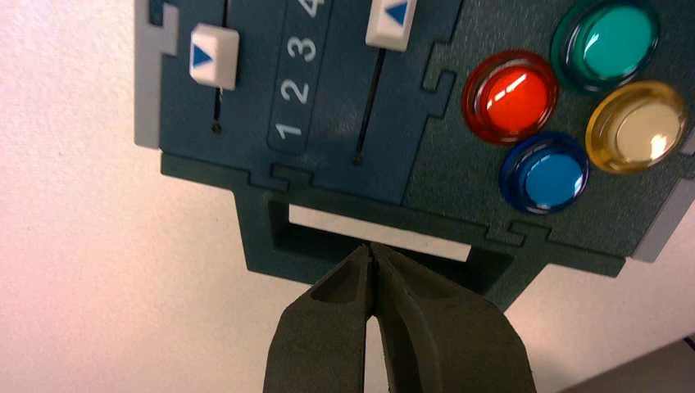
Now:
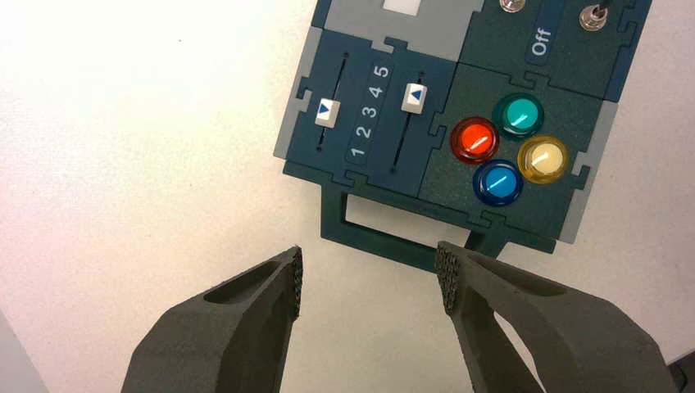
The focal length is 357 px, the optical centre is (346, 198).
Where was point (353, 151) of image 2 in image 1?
[281, 128]
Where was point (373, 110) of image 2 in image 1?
[309, 46]
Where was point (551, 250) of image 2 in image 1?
[615, 273]
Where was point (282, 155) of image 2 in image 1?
[151, 142]
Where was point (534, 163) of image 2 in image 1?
[619, 138]
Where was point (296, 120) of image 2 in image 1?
[160, 74]
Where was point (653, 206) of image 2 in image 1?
out of view
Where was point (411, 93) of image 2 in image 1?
[386, 10]
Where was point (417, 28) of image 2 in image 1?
out of view
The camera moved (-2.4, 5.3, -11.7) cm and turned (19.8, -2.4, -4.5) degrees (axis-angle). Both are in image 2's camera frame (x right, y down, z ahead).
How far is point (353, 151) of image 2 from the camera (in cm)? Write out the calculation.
Same point in image 1: (281, 128)
Lens distortion: small
With the camera's turn undone = (281, 128) rotated by (-19.8, 2.4, 4.5) degrees = (298, 248)
Shift in y = 248 - 151 = 97 px
Pixels from centre = 248 - 198 = 50 px
Depth = (focal length * move down - pixels from centre * move ahead) / shift = (357 * 5.3 - 50 * (-11.7)) / 97 = (1892.1 - (-585)) / 97 = 2477.1 / 97 = 25.5 cm
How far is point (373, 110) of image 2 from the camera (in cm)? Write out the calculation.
Same point in image 1: (309, 46)
Lens distortion: small
With the camera's turn undone = (309, 46) rotated by (-19.8, 2.4, 4.5) degrees = (333, 176)
Shift in y = 176 - 110 = 66 px
Pixels from centre = 176 - 198 = -22 px
Depth = (focal length * move down - pixels from centre * move ahead) / shift = (357 * 5.3 - (-22) * (-11.7)) / 66 = (1892.1 - 257.4) / 66 = 1634.7 / 66 = 24.8 cm
